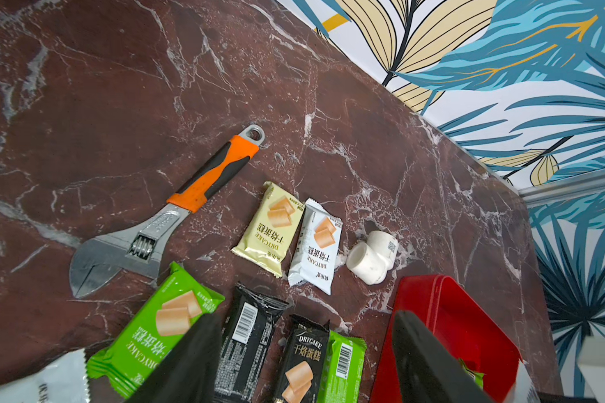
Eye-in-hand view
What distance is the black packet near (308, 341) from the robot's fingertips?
0.191 m
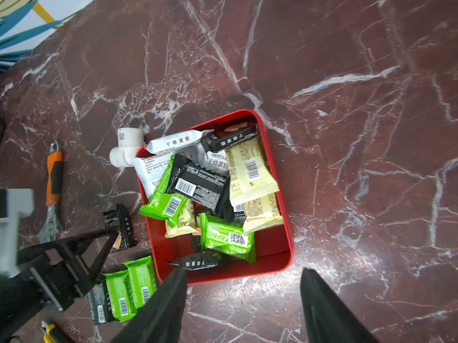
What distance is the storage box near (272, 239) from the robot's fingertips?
0.191 m
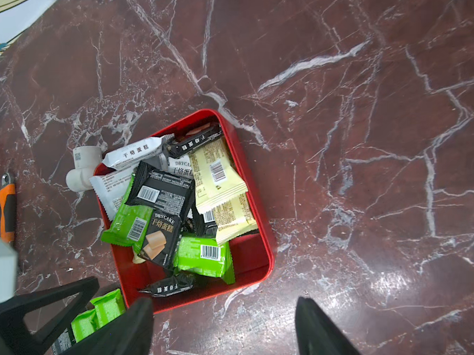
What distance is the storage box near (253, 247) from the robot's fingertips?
0.210 m
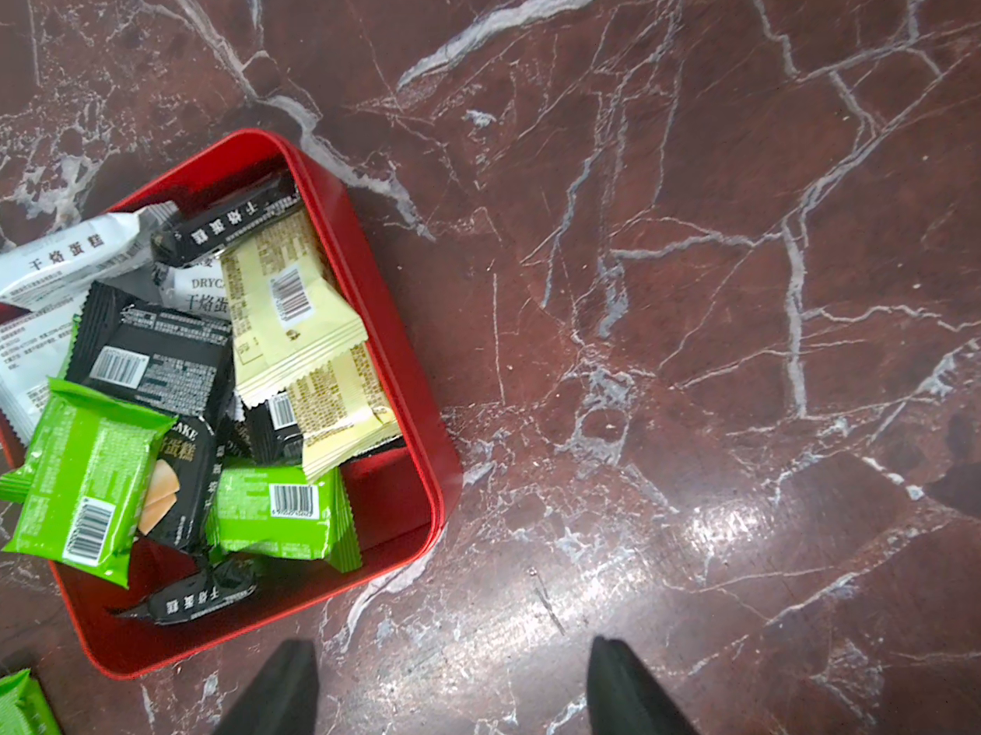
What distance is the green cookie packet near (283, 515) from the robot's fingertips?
0.171 m
